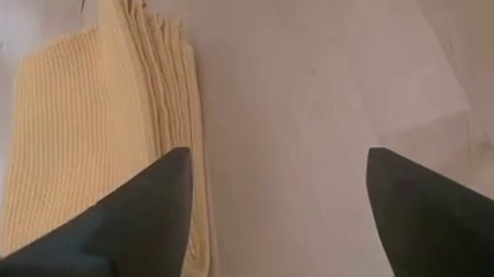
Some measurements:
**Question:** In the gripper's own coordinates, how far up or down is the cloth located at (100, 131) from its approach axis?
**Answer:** down by 53 millimeters

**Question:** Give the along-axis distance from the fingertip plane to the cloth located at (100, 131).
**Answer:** 150 millimeters

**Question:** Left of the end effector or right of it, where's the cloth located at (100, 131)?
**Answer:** left

